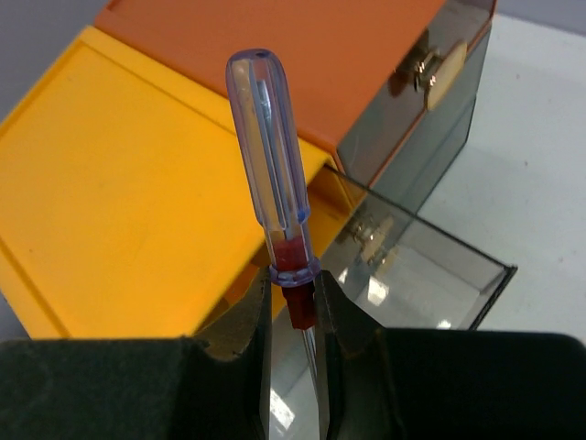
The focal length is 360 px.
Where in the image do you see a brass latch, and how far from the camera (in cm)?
[430,64], 19.5 cm

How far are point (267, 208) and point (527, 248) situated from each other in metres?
0.314

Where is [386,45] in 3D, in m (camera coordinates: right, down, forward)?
(0.045, -0.089, 0.181)

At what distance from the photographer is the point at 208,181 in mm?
185

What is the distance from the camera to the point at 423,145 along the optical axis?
267 mm

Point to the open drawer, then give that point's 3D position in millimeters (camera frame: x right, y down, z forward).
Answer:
(421,266), at (125, 44, 363)

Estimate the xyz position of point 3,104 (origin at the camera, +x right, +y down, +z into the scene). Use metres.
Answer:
(-0.295, -0.119, 0.358)

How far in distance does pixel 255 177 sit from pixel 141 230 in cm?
9.5

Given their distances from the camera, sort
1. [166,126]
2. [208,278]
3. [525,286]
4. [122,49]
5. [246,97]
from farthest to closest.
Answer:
1. [525,286]
2. [122,49]
3. [166,126]
4. [208,278]
5. [246,97]

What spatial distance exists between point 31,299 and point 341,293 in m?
0.174

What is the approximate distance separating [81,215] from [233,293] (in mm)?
109

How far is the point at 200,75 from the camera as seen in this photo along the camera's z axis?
0.701 feet

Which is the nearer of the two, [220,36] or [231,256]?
[231,256]

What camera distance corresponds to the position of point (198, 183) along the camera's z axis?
18.6 cm

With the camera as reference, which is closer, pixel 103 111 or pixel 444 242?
pixel 103 111

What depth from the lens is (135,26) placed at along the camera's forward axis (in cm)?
24.9

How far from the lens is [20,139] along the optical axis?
0.798ft

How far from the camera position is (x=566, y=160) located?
356 millimetres

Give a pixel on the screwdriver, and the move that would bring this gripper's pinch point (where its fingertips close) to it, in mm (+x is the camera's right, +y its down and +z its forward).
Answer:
(270,156), offset (-7, -45, -30)

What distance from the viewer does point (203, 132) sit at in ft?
0.648
